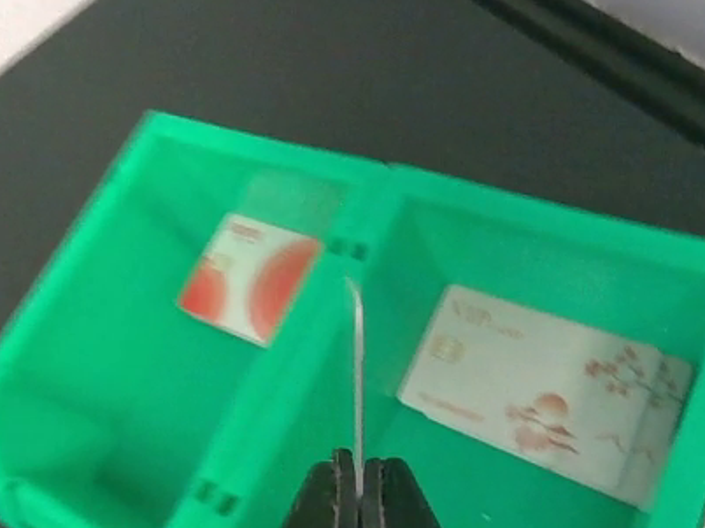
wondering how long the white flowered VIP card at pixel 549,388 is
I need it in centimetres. About 8.6 centimetres, I think.
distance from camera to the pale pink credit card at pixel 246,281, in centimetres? About 32.4 centimetres from the camera.
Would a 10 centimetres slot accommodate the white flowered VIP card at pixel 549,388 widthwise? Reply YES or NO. YES
